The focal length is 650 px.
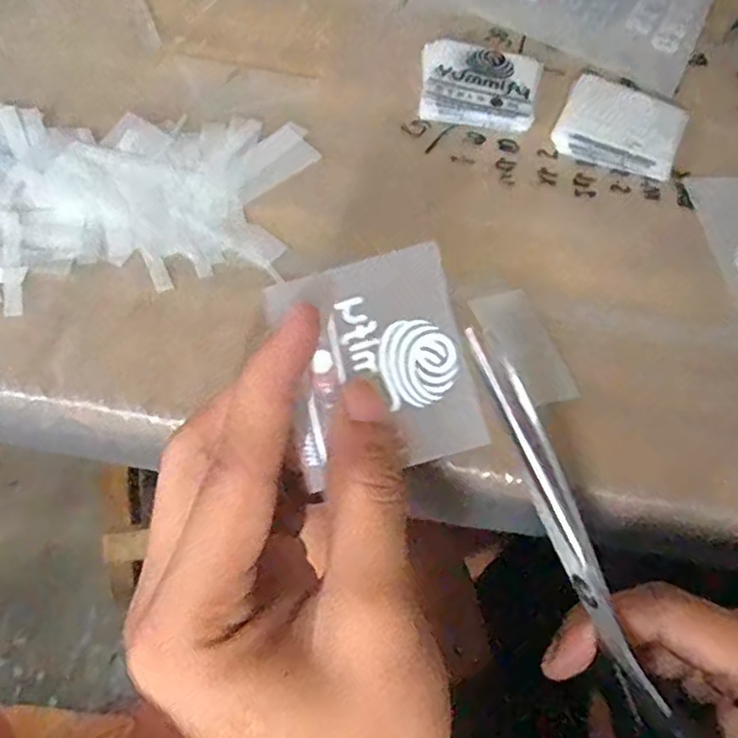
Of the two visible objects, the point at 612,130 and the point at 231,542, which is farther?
the point at 612,130

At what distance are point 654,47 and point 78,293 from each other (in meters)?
0.329

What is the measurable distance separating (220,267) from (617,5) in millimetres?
290

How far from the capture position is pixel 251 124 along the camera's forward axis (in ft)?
1.015

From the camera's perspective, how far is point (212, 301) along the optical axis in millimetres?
256

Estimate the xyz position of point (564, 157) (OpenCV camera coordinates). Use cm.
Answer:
(9.6, -10.3, 31.6)

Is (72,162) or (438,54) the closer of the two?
(72,162)

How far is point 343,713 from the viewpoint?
0.479 ft

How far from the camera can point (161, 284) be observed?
25.8 centimetres

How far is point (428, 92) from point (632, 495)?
0.710 feet

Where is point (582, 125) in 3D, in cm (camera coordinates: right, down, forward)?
(10.6, -12.1, 32.0)

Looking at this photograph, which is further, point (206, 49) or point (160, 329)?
point (206, 49)

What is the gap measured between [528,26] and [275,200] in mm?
193

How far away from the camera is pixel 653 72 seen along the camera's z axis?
1.146ft

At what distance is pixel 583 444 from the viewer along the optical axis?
0.767 ft

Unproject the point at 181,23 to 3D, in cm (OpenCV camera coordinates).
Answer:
(-10.0, -18.4, 34.3)

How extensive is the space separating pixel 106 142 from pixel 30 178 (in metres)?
0.036

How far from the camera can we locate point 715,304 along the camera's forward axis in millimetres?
277

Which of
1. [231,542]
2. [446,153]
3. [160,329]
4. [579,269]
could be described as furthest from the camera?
[446,153]

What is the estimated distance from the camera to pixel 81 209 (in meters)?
0.273

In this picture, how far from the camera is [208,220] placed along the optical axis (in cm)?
27.7

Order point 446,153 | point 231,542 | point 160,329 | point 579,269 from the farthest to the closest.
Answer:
point 446,153, point 579,269, point 160,329, point 231,542

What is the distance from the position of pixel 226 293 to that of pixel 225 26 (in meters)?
0.175
